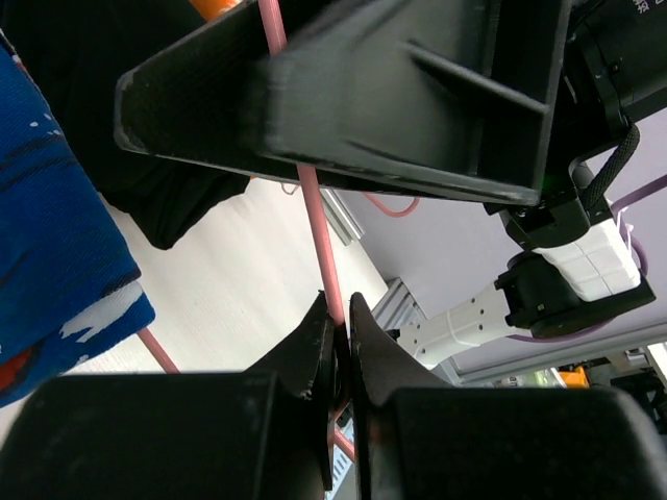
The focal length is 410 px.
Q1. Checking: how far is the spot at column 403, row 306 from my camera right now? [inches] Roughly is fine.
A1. 37 in.

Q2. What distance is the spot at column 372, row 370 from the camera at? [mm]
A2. 80 mm.

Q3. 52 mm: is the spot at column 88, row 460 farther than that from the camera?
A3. No.

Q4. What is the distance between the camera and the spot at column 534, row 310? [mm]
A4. 444 mm.

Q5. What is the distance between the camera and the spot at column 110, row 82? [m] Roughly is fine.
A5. 0.34 m.

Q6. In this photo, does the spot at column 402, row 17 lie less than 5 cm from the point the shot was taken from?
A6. No.

